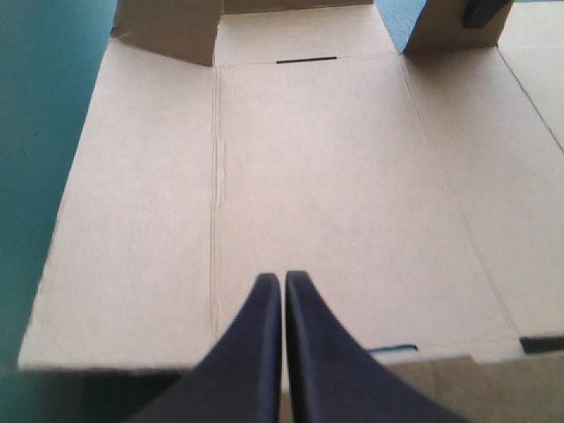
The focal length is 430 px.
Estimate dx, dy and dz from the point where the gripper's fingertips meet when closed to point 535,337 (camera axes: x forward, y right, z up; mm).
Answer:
(145, 153, -58)

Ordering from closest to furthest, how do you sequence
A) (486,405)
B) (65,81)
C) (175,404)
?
(175,404) < (486,405) < (65,81)

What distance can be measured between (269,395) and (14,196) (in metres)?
0.34

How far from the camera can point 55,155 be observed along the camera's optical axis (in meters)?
0.36

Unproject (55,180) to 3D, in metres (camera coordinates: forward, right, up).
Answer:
(0.345, -0.175, 0.008)

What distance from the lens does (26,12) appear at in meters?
0.51

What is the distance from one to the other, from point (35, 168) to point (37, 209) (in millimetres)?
44

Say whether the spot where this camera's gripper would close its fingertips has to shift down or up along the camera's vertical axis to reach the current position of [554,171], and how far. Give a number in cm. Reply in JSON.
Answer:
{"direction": "up", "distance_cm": 4.6}

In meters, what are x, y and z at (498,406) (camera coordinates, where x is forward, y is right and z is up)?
(0.238, 0.119, -0.117)

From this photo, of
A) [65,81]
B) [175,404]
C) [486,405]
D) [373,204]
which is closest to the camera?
[175,404]

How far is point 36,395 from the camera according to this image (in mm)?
245

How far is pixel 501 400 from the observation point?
0.788 ft

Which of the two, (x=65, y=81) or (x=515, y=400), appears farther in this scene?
(x=65, y=81)

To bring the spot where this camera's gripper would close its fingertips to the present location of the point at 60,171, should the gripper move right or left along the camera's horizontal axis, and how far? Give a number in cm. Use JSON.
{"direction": "left", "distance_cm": 17.6}

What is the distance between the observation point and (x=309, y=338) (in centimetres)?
8.3

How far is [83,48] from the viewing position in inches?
18.21

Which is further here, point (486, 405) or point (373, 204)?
point (373, 204)

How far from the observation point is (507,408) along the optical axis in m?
0.24

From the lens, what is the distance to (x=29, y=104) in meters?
0.41

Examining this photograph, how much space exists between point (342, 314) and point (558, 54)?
0.36 m

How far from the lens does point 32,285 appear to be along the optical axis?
289mm

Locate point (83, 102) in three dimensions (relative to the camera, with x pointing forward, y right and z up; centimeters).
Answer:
(40.6, -18.0, 8.1)

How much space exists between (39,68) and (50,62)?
0.52 inches

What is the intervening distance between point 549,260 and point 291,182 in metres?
0.19

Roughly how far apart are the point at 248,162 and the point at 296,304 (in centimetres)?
26.9

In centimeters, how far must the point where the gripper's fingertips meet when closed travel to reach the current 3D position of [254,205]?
21.4

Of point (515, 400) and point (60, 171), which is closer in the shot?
point (515, 400)
